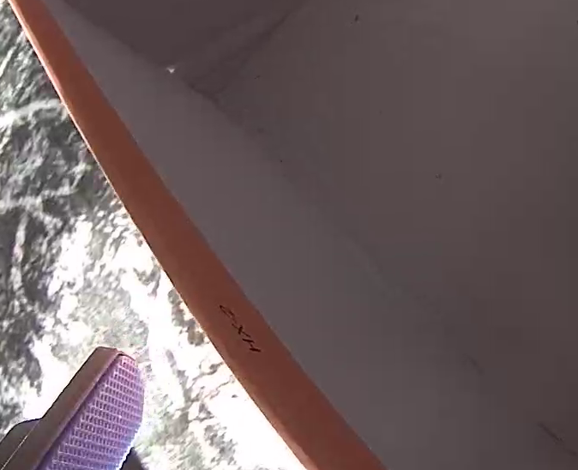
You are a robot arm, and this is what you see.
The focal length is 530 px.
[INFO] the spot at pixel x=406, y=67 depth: 21 cm
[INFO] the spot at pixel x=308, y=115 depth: 22 cm
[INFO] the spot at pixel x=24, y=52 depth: 34 cm
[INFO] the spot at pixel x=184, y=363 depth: 23 cm
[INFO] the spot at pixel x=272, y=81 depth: 23 cm
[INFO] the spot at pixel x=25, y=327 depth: 28 cm
